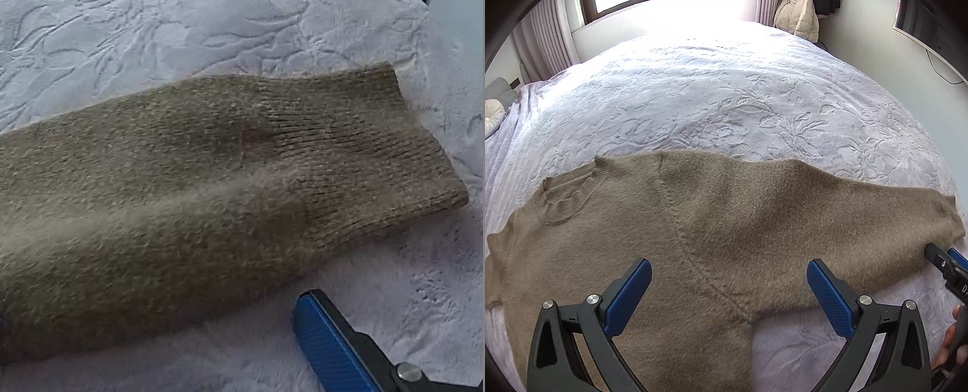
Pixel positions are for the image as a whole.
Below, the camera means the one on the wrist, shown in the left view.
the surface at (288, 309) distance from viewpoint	12.7 cm
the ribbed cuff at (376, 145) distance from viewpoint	15.7 cm
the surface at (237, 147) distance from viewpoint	14.9 cm
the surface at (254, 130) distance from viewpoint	15.2 cm
